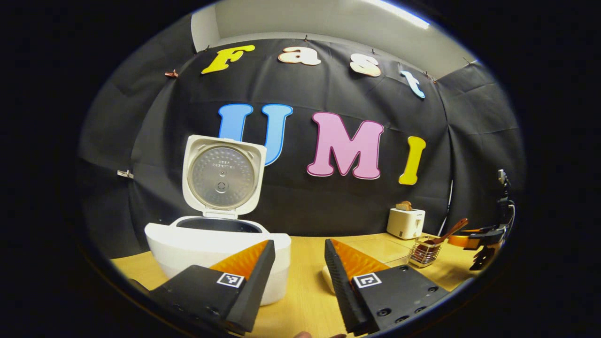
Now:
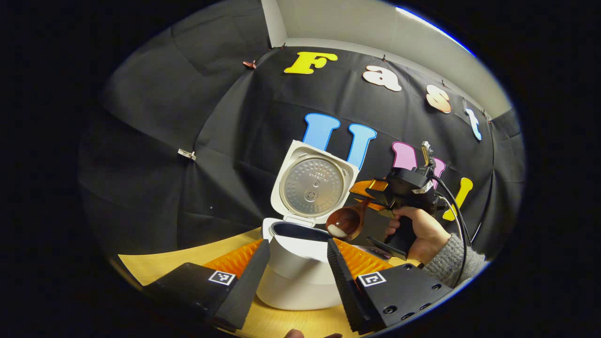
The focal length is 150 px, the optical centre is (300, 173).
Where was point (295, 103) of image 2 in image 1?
[210, 100]
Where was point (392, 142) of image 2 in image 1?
[312, 113]
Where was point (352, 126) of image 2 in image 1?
[265, 108]
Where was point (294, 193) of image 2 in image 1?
[204, 187]
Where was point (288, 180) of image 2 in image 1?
[194, 176]
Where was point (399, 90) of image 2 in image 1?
[318, 63]
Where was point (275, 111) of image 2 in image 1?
[193, 112]
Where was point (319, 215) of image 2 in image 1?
[239, 205]
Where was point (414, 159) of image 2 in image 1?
[342, 126]
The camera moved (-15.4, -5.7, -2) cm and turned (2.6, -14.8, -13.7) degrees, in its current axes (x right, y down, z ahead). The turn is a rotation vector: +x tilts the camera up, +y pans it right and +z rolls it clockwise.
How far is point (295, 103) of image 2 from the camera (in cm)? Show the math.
Match in image 1: (210, 100)
Lens distortion: too large to triangulate
Estimated depth ≈ 66.9 cm
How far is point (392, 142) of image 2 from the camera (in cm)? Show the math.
Match in image 1: (312, 113)
Lens distortion: too large to triangulate
Estimated depth ≈ 58.1 cm
